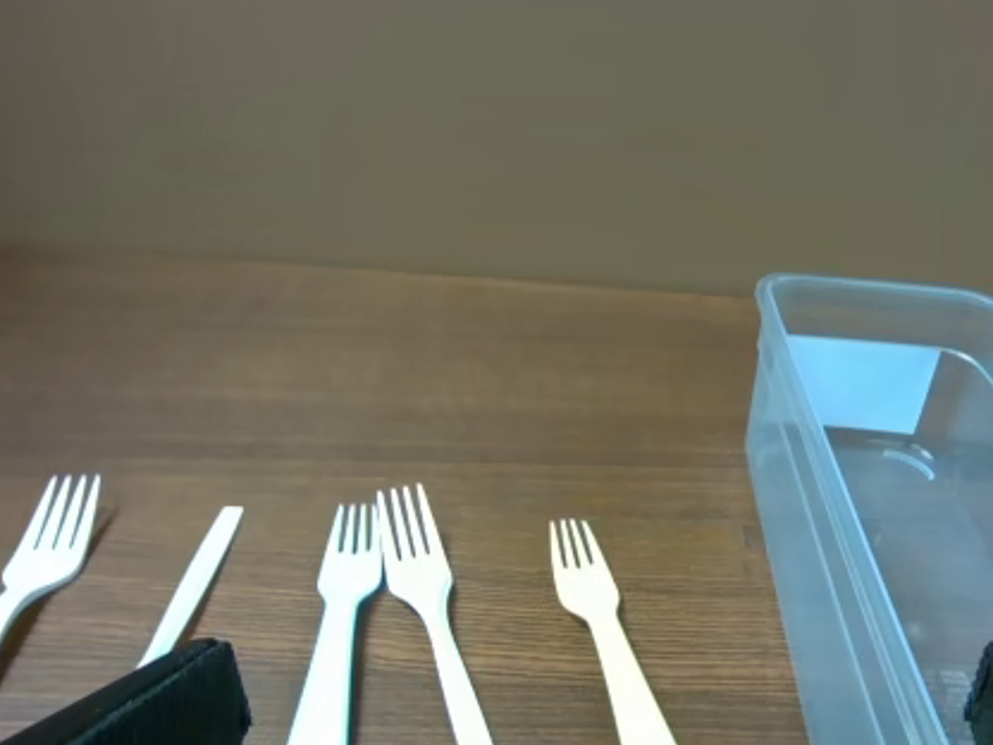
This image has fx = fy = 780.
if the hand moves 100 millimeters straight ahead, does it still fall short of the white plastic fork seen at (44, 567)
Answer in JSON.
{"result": true}
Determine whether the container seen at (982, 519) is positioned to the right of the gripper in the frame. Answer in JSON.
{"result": true}
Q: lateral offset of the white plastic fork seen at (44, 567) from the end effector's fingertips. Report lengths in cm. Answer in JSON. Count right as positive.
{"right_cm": -24.0}
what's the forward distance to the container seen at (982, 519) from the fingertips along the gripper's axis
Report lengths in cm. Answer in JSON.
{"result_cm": 26.8}
